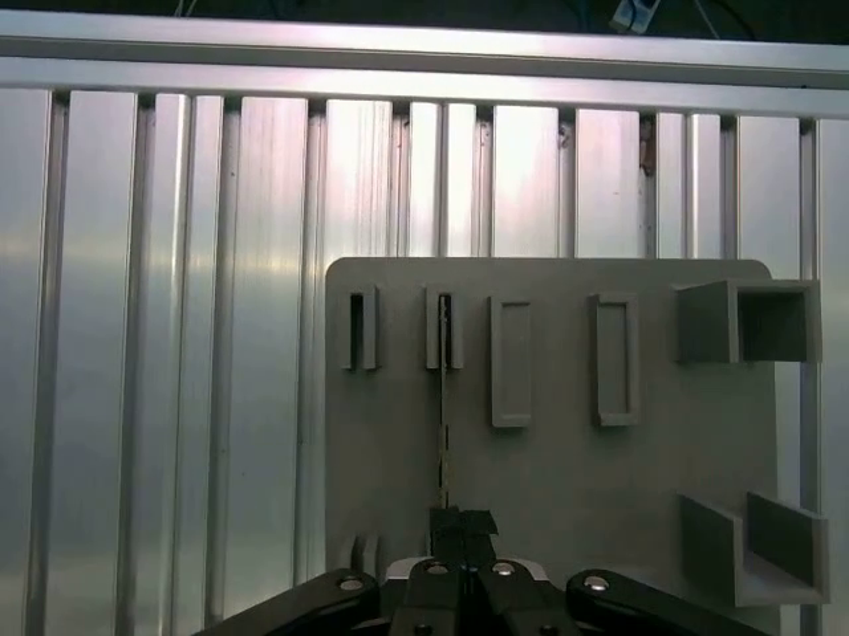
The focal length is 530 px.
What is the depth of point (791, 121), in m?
0.254
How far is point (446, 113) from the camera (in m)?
0.251
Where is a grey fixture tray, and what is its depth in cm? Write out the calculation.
Location: (608, 440)
Edges: (327, 442), (775, 445)
Span in pixels = √((775 - 327)² + (445 - 442)²) = 448 px
True span ≈ 20.5 cm
Depth = focal length · true span / span in pixels = 530 · 20.5 / 448 = 24.3 cm
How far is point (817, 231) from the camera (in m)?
0.252
